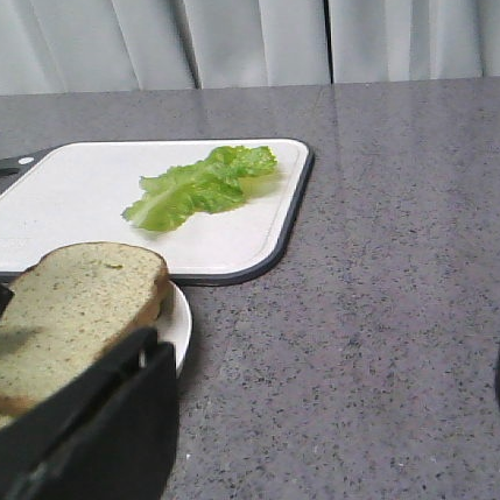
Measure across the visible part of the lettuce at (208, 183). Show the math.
Physical size: about 14.6 cm
Opposite edges: (124, 217), (274, 158)
Size in the image = sqrt((274 - 124)^2 + (217 - 158)^2) = 161 px
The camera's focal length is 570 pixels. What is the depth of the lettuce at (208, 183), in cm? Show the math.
Distance = focal length * physical size / size in the image = 570 * 14.6 / 161 = 51.7 cm
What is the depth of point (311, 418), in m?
0.328
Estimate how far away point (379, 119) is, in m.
0.676
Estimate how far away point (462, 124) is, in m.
0.646
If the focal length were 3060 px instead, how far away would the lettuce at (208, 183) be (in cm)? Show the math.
Distance = focal length * physical size / size in the image = 3060 * 14.6 / 161 = 277.5 cm
